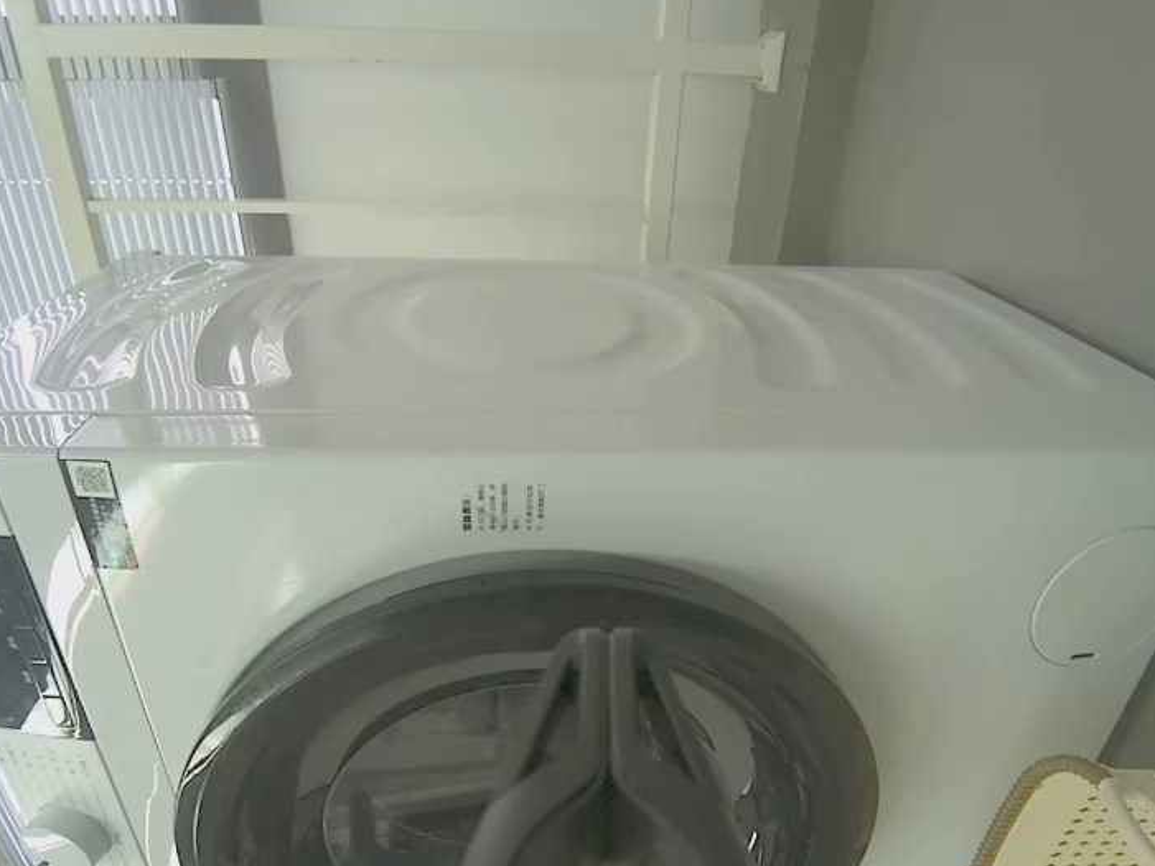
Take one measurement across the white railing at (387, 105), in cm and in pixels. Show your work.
Physical span ≈ 82.6 cm
Endpoints: (28, 105), (681, 105)
Apparent span = 681 - 28 = 653 px
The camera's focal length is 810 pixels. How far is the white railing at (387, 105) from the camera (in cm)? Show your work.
Depth = focal length × physical span / apparent span = 810 × 82.6 / 653 = 102.5 cm
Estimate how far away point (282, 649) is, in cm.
45.6
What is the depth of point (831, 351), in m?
0.578
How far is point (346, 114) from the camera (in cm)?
106.8
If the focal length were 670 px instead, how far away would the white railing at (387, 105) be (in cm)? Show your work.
Depth = focal length × physical span / apparent span = 670 × 82.6 / 653 = 84.8 cm
